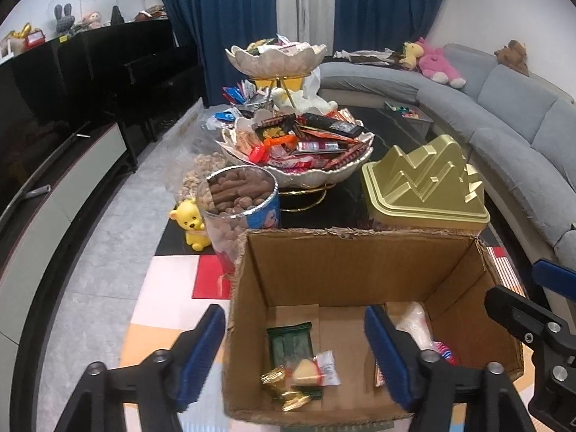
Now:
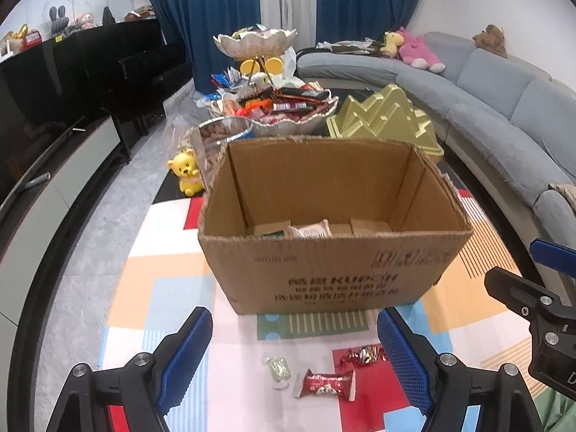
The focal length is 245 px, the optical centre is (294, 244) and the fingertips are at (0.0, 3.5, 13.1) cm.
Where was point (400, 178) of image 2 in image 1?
[451, 267]
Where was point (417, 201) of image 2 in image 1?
[466, 300]
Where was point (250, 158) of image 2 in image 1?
[275, 249]
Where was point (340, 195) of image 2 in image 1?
[378, 282]
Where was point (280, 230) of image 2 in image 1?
[307, 322]
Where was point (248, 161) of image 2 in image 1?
[273, 251]
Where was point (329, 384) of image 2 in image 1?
out of view
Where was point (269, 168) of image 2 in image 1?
[300, 260]
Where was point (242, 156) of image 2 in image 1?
[265, 247]
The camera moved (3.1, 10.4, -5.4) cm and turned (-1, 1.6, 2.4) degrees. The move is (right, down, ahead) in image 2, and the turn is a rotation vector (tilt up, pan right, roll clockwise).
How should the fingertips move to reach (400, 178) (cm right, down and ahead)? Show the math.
Match in image 1: (451, 267)
Lens distortion: too large to triangulate
Estimated depth ≈ 29.8 cm
Right of the camera ≈ 14.2 cm
Down from the camera ≈ -8.8 cm
Offset = (right, down, depth) - fingertips = (14.2, -8.8, 29.8) - (0.0, 3.5, 13.1) = (14.2, -12.3, 16.7) cm
Would the fingertips close on that exact spot? no
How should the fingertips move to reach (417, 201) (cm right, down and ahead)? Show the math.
Match in image 1: (466, 300)
Lens distortion: too large to triangulate
Estimated depth ≈ 27.2 cm
Right of the camera ≈ 15.2 cm
Down from the camera ≈ -5.3 cm
Offset = (right, down, depth) - fingertips = (15.2, -5.3, 27.2) - (0.0, 3.5, 13.1) = (15.2, -8.8, 14.1) cm
Would the fingertips close on that exact spot? no
